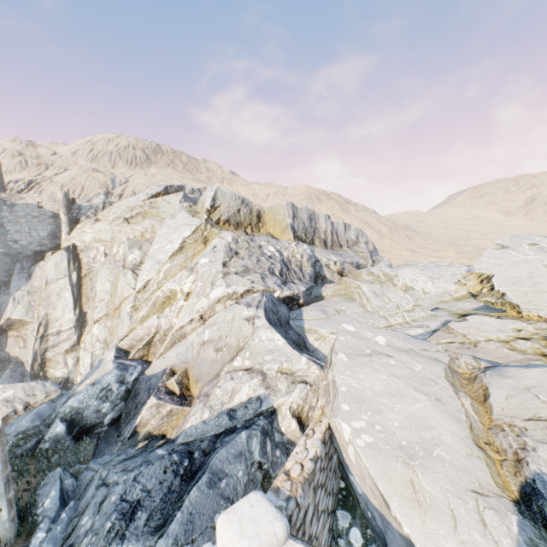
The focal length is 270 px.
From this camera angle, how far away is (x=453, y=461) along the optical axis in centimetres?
430

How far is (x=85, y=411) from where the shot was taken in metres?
10.3

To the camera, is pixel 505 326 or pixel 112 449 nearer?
pixel 505 326

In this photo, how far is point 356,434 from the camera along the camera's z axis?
4.83 meters

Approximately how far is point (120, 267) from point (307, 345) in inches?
787

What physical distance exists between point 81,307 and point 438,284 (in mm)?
30016

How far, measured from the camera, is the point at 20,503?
756cm

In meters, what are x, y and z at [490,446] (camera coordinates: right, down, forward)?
(3.60, 2.87, 4.54)

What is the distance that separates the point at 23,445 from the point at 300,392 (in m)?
10.4

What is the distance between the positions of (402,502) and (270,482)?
10.3 feet

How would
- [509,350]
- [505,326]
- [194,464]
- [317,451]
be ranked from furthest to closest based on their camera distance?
[505,326]
[509,350]
[194,464]
[317,451]

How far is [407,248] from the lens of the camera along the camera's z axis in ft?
180

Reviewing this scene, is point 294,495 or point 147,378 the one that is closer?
point 294,495

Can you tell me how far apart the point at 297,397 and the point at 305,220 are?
63.3 ft

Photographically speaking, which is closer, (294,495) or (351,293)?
(294,495)

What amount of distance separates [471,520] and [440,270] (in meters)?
12.5

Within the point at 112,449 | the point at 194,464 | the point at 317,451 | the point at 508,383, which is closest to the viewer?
the point at 317,451

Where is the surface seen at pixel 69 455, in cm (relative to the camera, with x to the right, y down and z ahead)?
(-675, 602, 906)

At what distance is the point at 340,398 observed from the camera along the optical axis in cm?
550

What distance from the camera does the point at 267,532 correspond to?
3.20 metres

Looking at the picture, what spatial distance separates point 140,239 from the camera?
2500 centimetres

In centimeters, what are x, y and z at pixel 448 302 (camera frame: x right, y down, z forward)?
(691, 117, 1082)

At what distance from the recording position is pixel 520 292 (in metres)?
8.99
